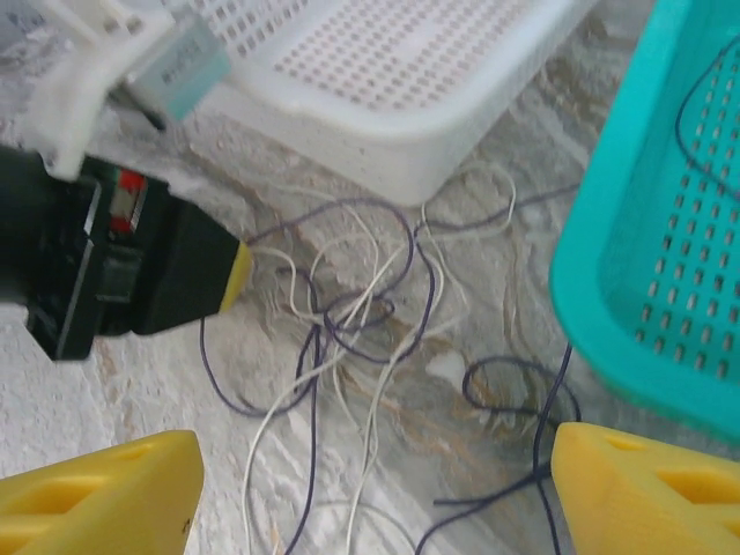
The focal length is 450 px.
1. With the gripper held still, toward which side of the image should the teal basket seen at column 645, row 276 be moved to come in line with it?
left
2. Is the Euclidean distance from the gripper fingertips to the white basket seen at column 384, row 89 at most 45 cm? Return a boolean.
true
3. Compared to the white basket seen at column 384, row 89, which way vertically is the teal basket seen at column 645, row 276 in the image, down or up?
down
